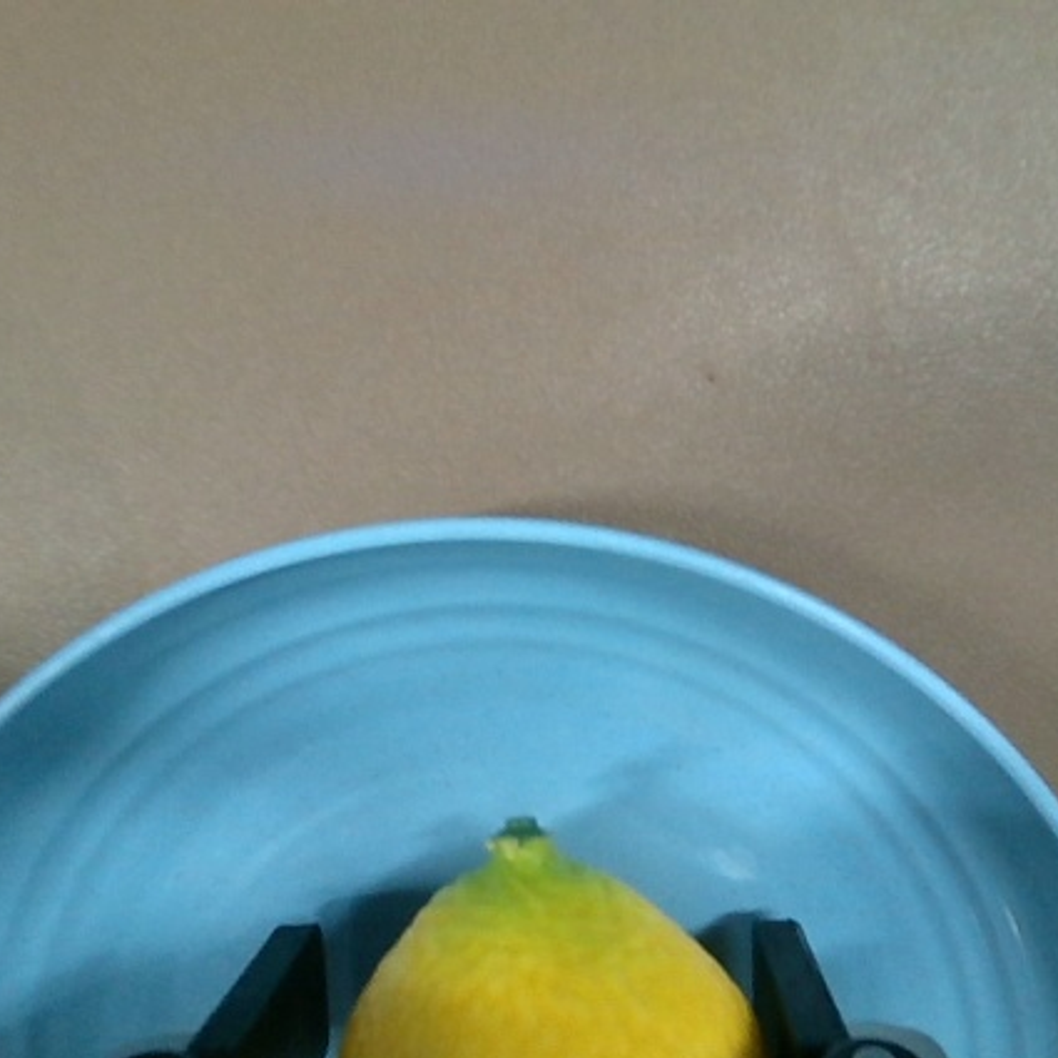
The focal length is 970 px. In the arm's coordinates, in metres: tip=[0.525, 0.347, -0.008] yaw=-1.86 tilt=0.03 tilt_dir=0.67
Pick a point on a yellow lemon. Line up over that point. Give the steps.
Yellow lemon: pixel (548, 1046)
Where the gripper would land: (539, 952)
Error right in the picture ≈ 0.005 m
Error up in the picture ≈ 0.012 m, after correcting for the viewing angle (in raw pixels, the point is below the landing spot)
Picture right, in the arm's axes = (cos(yaw), sin(yaw)) = (cos(-1.86), sin(-1.86)) = (-0.285, -0.958)
Picture up, in the arm's axes = (-sin(yaw), cos(yaw)) = (0.958, -0.285)
Move = error right * picture right + error up * picture up = 0.005 * (-0.285, -0.958) + 0.012 * (0.958, -0.285) = (0.010, -0.008) m
New position = tip + move = (0.525, 0.347) + (0.010, -0.008) = (0.535, 0.339) m
Distance to move = sqrt(0.010^2 + (-0.008)^2) = 0.013 m
Lined up before the move (within 0.02 m)? 0.013 < 0.02, so yes
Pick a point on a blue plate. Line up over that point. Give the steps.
Blue plate: pixel (548, 673)
Where the gripper would land: (539, 952)
Error right in the picture ≈ 0.003 m
Error up in the picture ≈ 0.050 m
Picture right, in the arm's axes = (cos(yaw), sin(yaw)) = (cos(-1.86), sin(-1.86)) = (-0.285, -0.958)
Picture up, in the arm's axes = (-sin(yaw), cos(yaw)) = (0.958, -0.285)
Move = error right * picture right + error up * picture up = 0.003 * (-0.285, -0.958) + 0.050 * (0.958, -0.285) = (0.047, -0.017) m
New position = tip + move = (0.525, 0.347) + (0.047, -0.017) = (0.572, 0.330) m
Distance to move = sqrt(0.047^2 + (-0.017)^2) = 0.050 m
Lined up before the move (within 0.02 m)? 0.050 >= 0.02, so no
